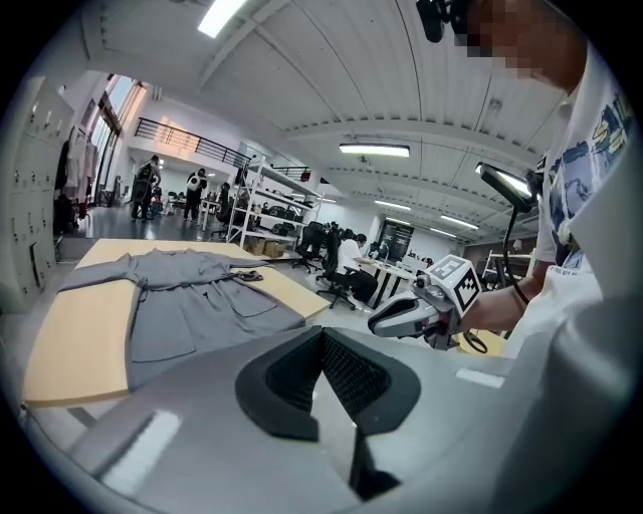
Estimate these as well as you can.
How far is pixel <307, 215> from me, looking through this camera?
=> Approx. 162.3 in.
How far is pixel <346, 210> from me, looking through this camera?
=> Approx. 212.1 in.
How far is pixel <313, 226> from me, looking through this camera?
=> Approx. 126.3 in.
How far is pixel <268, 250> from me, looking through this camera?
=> Approx. 120.3 in.
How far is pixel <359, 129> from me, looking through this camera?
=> Approx. 73.6 in.
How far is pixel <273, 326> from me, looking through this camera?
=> Approx. 17.2 in.
